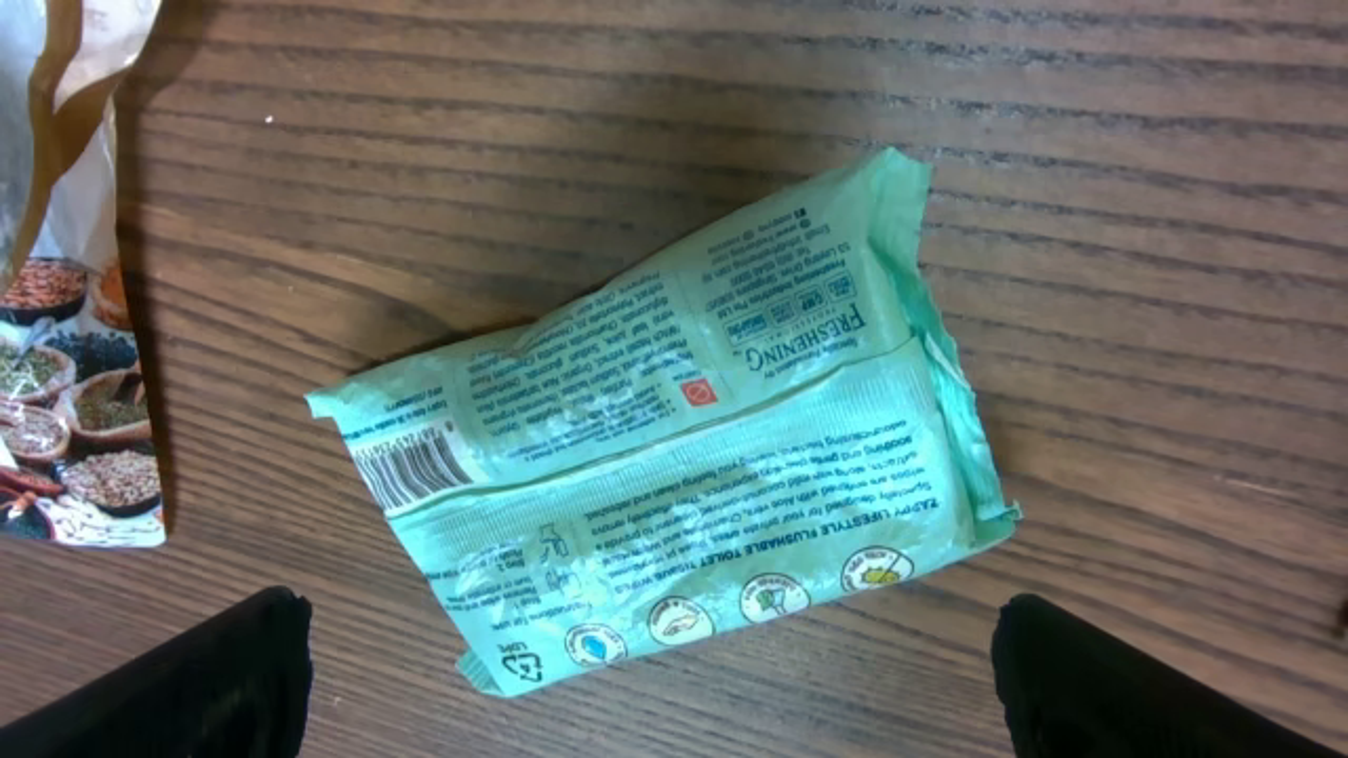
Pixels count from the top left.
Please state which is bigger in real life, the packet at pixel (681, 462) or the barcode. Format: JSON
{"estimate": "packet"}

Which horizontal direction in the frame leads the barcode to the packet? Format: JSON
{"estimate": "right"}

